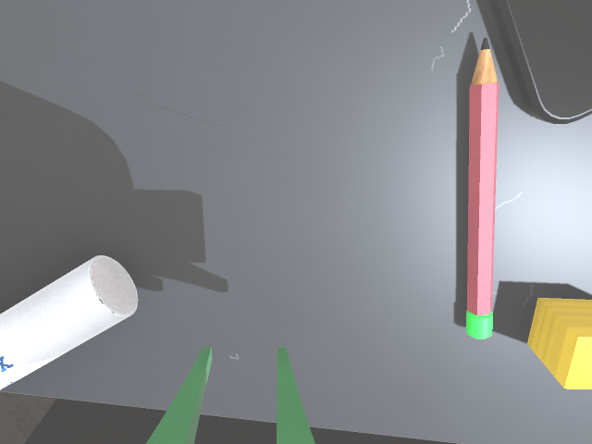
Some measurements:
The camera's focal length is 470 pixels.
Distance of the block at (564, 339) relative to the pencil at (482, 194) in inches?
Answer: approx. 2.0 in
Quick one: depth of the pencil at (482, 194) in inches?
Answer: approx. 5.3 in
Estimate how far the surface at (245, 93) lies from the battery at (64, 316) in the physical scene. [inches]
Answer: approx. 3.3 in
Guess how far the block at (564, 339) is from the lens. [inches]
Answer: approx. 5.5 in
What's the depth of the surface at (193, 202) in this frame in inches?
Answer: approx. 5.7 in
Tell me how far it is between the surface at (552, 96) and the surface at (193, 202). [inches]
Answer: approx. 4.2 in
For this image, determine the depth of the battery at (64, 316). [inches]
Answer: approx. 5.3 in
